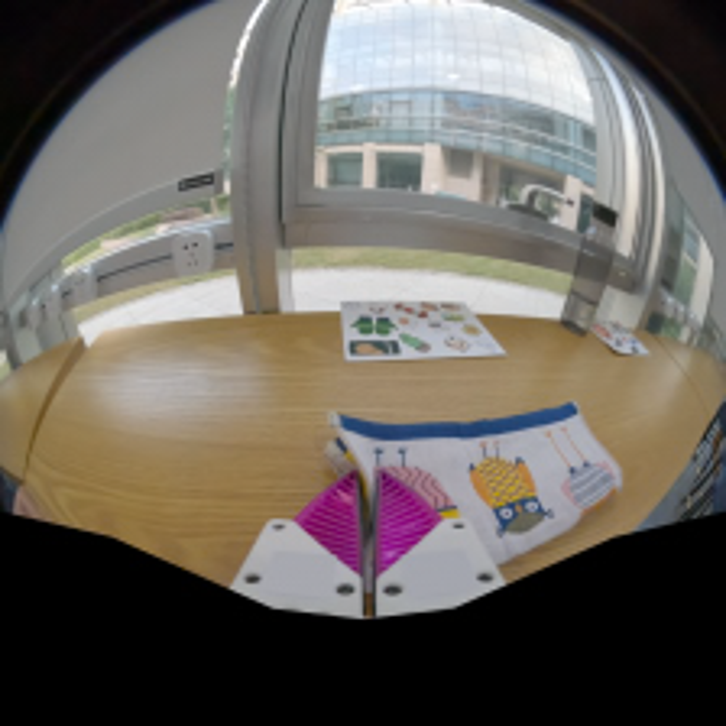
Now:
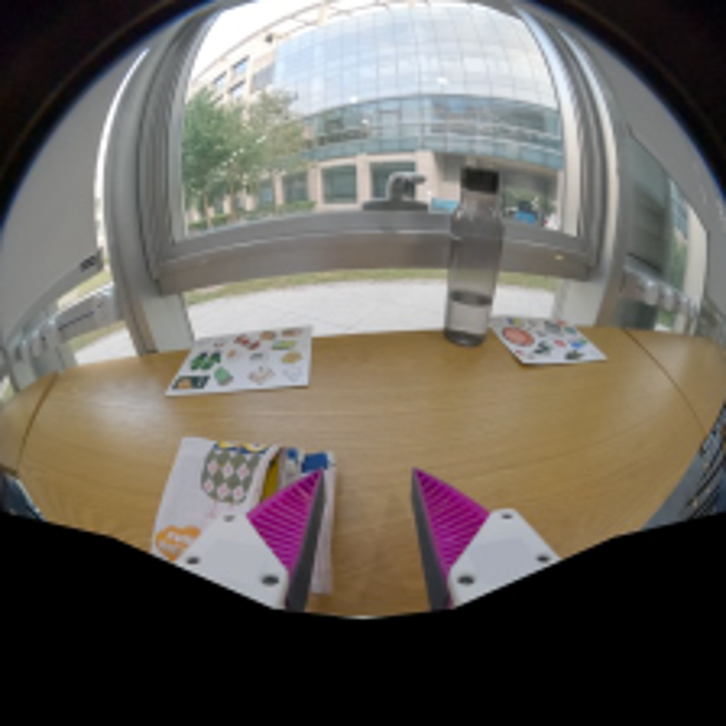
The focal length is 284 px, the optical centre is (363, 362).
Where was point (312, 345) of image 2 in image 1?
[479, 320]
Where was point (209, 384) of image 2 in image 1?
[403, 349]
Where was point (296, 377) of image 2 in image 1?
[492, 348]
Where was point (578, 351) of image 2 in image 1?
[635, 347]
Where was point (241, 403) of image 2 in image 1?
[459, 370]
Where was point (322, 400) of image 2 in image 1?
[525, 368]
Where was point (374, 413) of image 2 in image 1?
[563, 379]
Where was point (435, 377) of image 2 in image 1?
[578, 355]
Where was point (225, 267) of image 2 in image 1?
[381, 229]
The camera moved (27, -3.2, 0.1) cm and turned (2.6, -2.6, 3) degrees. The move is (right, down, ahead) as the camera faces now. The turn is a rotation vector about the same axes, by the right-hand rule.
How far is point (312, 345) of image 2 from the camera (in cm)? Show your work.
Match in image 1: (479, 320)
Lens distortion: too large to triangulate
Depth ≈ 41.0 cm
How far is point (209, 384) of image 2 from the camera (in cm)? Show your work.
Match in image 1: (403, 349)
Lens distortion: too large to triangulate
Depth ≈ 33.9 cm
